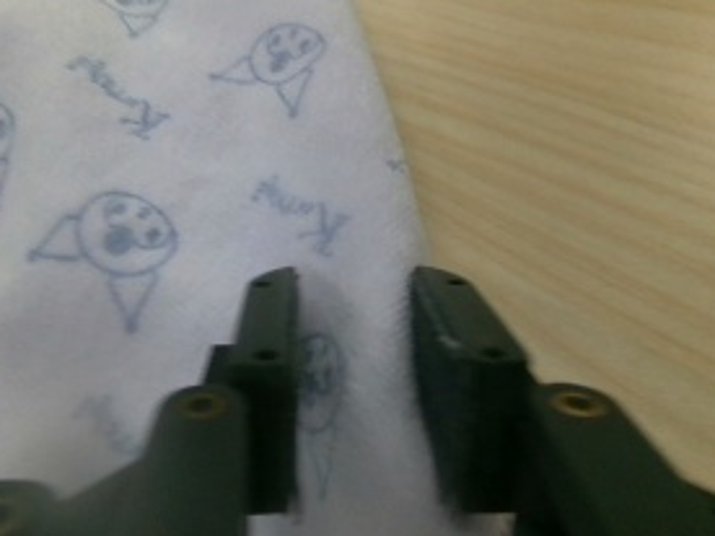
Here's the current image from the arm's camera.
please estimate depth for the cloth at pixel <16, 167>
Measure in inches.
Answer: 5.4 inches.
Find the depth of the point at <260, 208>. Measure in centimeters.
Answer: 12.4 centimeters.
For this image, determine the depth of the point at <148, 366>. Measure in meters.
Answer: 0.104 meters.
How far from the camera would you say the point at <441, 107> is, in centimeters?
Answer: 14.9 centimeters.
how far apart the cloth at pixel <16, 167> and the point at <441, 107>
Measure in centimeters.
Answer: 11.1 centimeters.
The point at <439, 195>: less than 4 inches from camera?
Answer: No.
